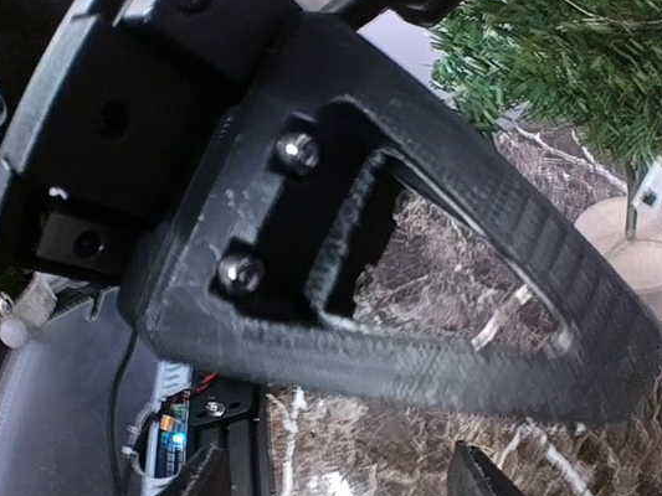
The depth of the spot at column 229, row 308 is 0.064 metres.
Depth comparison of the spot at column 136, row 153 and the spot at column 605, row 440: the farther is the spot at column 605, row 440.
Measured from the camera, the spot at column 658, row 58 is 0.123 metres away.
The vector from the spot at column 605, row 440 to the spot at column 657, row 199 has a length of 0.154 metres.
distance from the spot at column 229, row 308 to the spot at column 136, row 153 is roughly 0.031 metres
